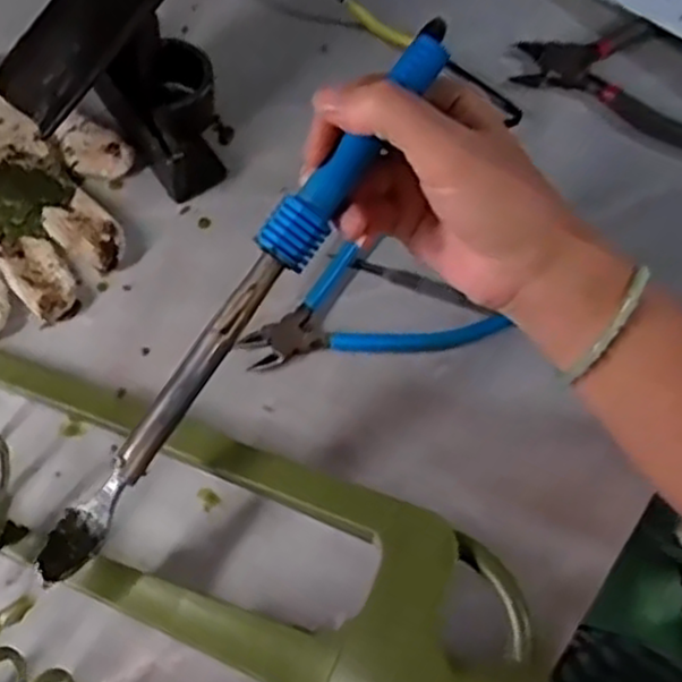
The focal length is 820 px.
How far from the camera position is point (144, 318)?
469mm

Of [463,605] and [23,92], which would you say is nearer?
[463,605]

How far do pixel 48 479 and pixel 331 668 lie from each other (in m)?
0.18

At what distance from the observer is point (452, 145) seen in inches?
13.79

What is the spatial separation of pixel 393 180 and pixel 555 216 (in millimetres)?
79

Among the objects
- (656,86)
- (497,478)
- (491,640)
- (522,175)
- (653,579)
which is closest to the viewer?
(522,175)

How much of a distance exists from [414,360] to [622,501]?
5.16 inches

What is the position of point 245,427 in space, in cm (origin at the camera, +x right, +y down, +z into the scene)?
(-5.3, 4.8, 44.7)

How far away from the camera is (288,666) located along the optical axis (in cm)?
34.8

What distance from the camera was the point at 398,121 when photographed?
345 millimetres

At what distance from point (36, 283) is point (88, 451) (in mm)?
106

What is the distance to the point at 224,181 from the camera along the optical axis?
523 millimetres

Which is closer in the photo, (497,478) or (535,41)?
(497,478)

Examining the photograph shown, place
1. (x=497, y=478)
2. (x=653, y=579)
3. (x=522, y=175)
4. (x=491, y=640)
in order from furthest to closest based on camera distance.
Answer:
(x=653, y=579) → (x=497, y=478) → (x=491, y=640) → (x=522, y=175)

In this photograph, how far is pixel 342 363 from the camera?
1.526 feet

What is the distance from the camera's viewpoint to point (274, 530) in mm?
412

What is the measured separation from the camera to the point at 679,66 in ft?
1.96

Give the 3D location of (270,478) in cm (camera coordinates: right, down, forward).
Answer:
(-3.5, 6.8, 39.7)

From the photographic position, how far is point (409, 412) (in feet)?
1.51

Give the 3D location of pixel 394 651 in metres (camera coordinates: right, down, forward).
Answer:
(0.023, 0.133, 0.344)

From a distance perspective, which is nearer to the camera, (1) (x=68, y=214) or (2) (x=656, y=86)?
(1) (x=68, y=214)

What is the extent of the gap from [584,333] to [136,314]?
0.24 m

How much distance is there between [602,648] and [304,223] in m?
0.36
